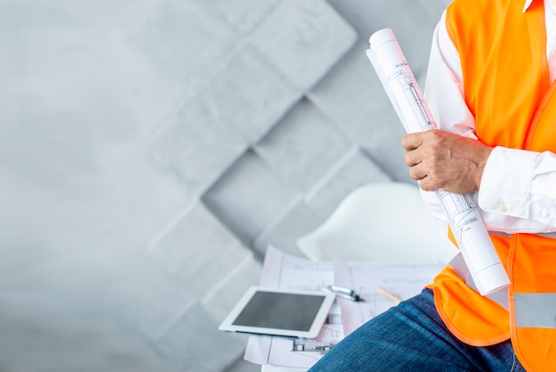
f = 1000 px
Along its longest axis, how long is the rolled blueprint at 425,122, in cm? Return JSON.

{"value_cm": 47}

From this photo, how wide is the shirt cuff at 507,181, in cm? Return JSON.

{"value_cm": 8}

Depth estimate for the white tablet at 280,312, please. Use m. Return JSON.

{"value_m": 1.96}

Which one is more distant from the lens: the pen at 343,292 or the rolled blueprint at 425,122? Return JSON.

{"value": "pen"}

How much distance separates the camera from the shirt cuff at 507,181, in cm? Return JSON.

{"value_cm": 162}

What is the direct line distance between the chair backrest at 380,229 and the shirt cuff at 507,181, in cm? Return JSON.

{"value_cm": 79}

